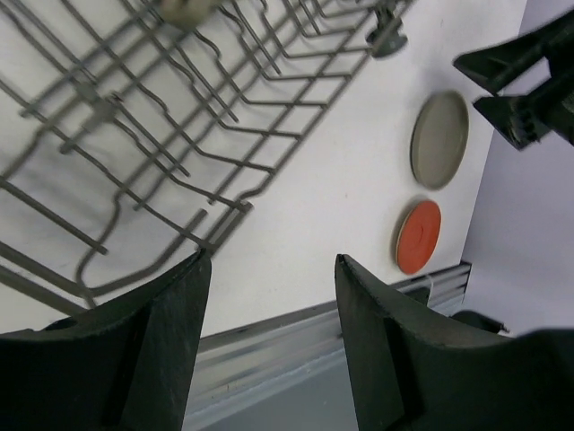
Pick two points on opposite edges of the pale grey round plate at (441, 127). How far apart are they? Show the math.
True size ≈ 14.0 cm
Edges: (430, 189), (448, 91)
Size in the image = sqrt((448 - 430)^2 + (189 - 91)^2) = 100 px
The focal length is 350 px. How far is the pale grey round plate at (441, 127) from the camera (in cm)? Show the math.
Depth = focal length * true size / size in the image = 350 * 14.0 / 100 = 49.0 cm
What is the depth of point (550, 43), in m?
0.31
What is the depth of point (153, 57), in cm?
23.6
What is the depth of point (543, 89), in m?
0.32
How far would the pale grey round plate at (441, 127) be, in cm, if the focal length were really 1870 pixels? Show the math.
Depth = focal length * true size / size in the image = 1870 * 14.0 / 100 = 261.8 cm
